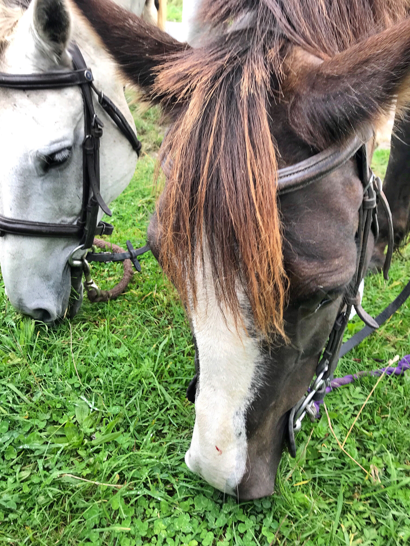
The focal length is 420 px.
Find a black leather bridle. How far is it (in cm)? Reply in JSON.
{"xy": [350, 296], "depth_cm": 62.1}
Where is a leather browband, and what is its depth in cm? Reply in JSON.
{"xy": [319, 164], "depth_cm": 48.7}
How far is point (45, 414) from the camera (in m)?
0.900
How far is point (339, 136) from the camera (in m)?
0.480
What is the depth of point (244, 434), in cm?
56.6
